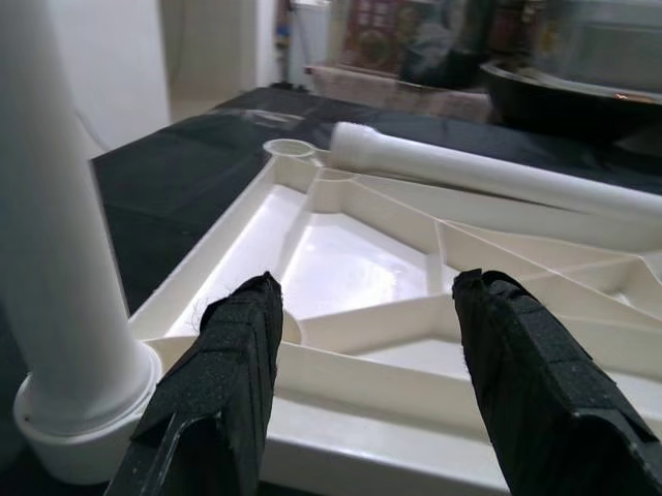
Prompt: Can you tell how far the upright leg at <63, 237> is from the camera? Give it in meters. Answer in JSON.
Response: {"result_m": 0.128}

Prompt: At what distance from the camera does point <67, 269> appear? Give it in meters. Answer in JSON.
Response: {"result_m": 0.131}

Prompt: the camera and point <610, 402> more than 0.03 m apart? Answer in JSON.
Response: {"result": true}

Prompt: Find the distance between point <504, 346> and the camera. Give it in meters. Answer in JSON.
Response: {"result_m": 0.076}

